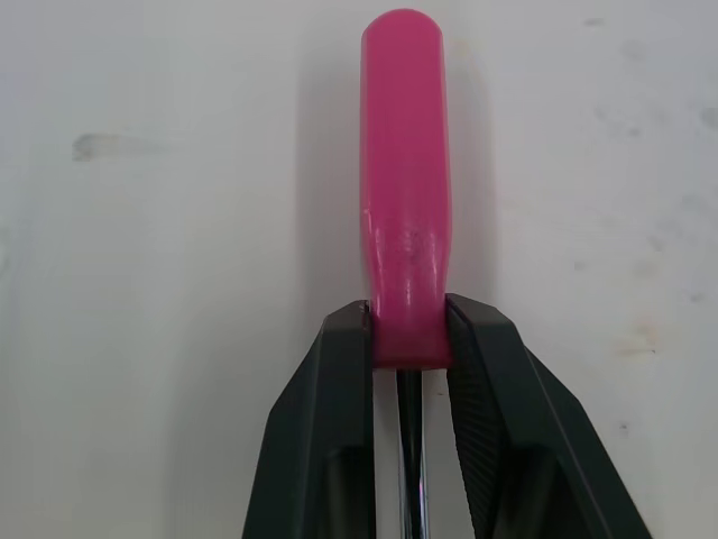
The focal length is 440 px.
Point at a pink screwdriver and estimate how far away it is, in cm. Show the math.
Pixel: (402, 168)
Edges: (369, 273), (445, 273)
Span in pixels = 445 − 369 = 76 px
Physical span ≈ 1.6 cm
Distance from the camera = focal length × physical span / span in pixels = 440 × 1.6 / 76 = 9.3 cm
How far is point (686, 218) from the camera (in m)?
0.113
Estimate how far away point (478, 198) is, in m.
0.119
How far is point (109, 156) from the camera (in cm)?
13.3
